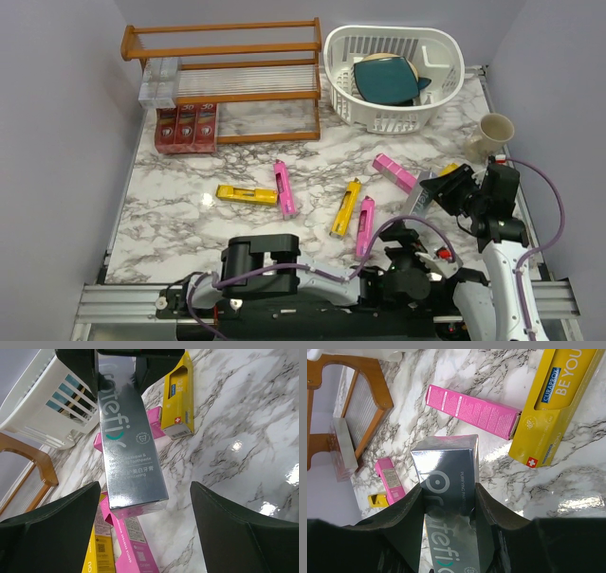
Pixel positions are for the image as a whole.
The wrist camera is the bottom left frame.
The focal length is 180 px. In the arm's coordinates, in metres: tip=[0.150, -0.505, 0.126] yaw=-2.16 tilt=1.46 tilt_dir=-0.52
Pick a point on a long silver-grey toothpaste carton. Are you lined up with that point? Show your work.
Long silver-grey toothpaste carton: pixel (128, 442)
Where the gripper would land if lowered straight down: (142, 486)
Error right in the image ≈ 0.001 m
Error up in the image ≈ 0.032 m
Image right, in the arm's axes = (cos(yaw), sin(yaw)) = (cos(-2.16), sin(-2.16)) = (-0.556, -0.831)
Image up, in the arm's axes = (-sin(yaw), cos(yaw)) = (0.831, -0.556)
Move = error right × image right + error up × image up = 0.001 × (-0.556, -0.831) + 0.032 × (0.831, -0.556) = (0.026, -0.019) m
Target = tip + move = (0.150, -0.505) + (0.026, -0.019) = (0.176, -0.524) m
Length of the move = √(0.026² + (-0.019)²) = 0.032 m
Lined up (within 0.02 m)? 0.032 ≥ 0.02, so no
